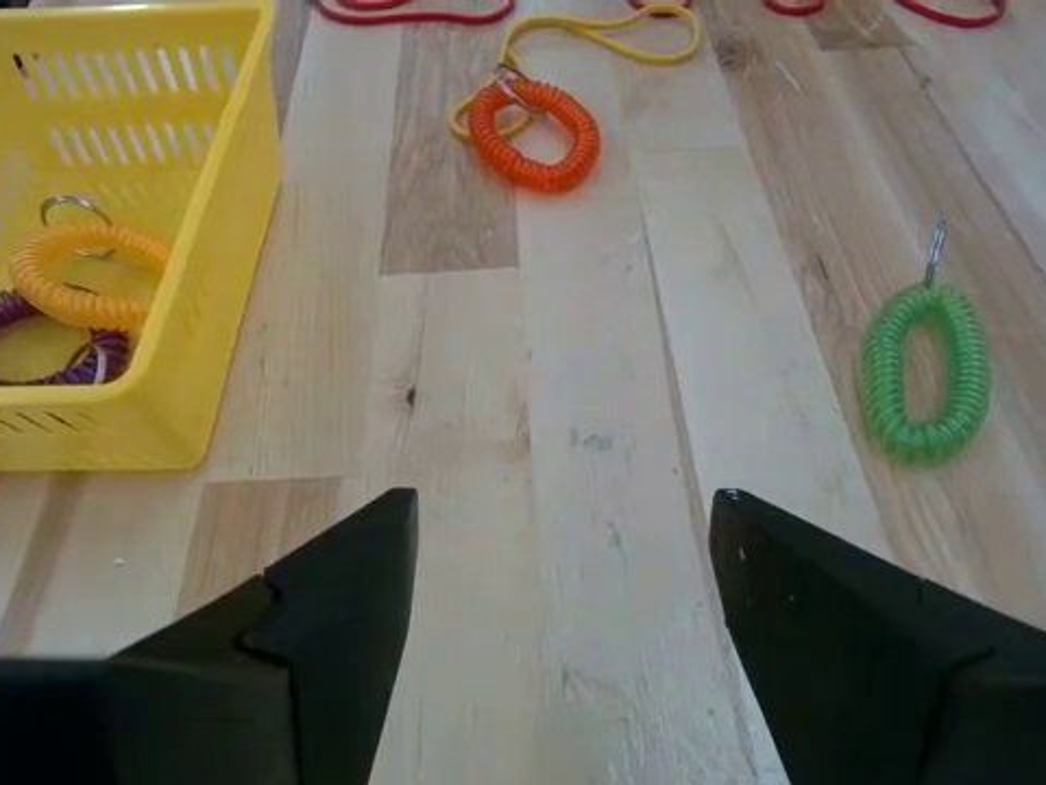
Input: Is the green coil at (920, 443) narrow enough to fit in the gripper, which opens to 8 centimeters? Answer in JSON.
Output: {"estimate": true}
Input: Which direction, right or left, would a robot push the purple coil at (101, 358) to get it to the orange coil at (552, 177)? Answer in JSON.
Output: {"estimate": "right"}
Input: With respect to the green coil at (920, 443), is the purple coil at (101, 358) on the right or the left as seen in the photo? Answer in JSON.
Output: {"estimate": "left"}
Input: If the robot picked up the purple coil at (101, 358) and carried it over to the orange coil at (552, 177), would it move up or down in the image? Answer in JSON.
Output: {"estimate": "up"}
